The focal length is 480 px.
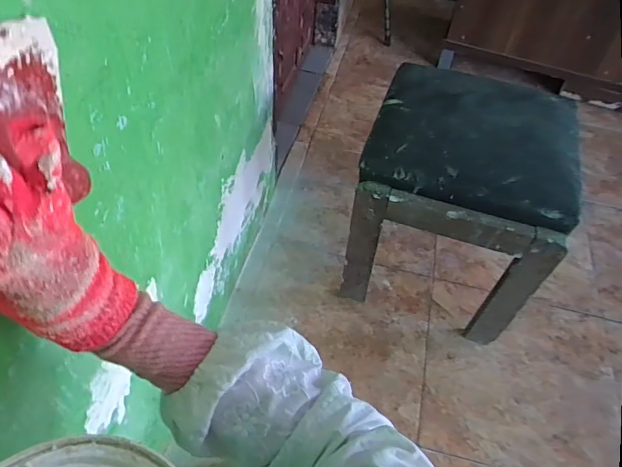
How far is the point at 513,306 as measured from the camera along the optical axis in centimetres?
95.1

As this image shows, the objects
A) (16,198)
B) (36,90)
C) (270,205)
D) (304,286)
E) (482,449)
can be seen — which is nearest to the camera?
(16,198)

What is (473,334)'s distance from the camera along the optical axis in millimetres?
1071

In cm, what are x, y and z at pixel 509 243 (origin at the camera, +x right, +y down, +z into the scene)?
(34.0, 1.8, 82.4)

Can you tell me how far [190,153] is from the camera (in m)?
0.67

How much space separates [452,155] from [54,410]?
714mm

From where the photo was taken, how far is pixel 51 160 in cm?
28.0

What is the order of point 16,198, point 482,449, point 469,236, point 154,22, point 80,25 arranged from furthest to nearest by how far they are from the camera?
point 482,449 > point 469,236 > point 154,22 > point 80,25 > point 16,198

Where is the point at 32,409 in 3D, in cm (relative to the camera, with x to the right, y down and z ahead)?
(-25.2, 15.9, 43.4)

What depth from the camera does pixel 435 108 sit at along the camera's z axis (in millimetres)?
936

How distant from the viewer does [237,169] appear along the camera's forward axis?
3.066 ft

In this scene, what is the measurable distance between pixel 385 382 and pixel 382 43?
56.04 inches

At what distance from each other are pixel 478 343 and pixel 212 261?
61.8cm

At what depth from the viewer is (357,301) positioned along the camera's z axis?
1103mm

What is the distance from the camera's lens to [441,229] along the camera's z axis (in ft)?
2.79

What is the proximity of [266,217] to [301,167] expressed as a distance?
0.26 metres

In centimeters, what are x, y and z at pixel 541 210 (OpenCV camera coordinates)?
(38.2, -3.8, 79.6)

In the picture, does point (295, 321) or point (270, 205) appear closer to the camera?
point (295, 321)

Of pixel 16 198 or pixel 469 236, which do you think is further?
pixel 469 236

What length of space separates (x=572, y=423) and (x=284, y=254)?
726 millimetres

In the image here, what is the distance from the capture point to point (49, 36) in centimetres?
33.9

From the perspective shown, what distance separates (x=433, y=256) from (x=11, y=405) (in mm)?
1001

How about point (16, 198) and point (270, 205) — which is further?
point (270, 205)
